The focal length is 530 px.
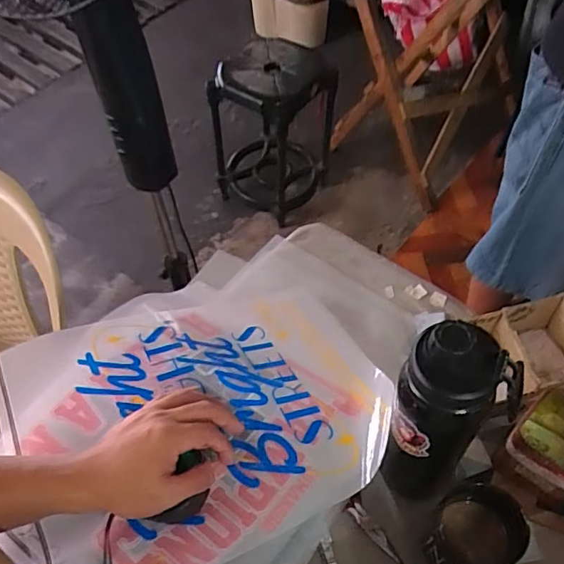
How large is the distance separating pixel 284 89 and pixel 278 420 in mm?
1371

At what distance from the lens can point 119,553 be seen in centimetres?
43.1

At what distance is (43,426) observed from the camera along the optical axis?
19.97 inches

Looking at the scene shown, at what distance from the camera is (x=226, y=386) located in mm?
540

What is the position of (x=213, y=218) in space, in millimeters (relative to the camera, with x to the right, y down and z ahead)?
(-240, -197, 1901)

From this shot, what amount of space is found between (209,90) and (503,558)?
1.487 metres

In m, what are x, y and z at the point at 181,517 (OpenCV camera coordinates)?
(-0.090, 0.210, 0.436)

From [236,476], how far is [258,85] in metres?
1.410

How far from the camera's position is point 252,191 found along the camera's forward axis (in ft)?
6.270

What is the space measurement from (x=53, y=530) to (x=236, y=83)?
1403mm

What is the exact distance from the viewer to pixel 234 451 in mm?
488

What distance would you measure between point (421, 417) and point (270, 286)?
1.088 ft

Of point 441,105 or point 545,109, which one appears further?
point 441,105

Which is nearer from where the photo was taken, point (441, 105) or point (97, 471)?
point (97, 471)

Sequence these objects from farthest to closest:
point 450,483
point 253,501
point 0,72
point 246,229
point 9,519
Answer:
point 0,72, point 246,229, point 450,483, point 253,501, point 9,519

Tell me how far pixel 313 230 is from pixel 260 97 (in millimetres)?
961

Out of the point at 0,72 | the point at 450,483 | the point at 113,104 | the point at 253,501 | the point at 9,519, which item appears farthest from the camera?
the point at 0,72

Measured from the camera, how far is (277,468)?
18.68 inches

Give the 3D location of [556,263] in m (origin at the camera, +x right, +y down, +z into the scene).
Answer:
(0.531, -0.025, 1.049)

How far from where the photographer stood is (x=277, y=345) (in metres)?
0.613

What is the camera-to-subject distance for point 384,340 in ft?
2.180

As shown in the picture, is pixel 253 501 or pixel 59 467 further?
pixel 253 501

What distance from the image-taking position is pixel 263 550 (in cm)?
43.0
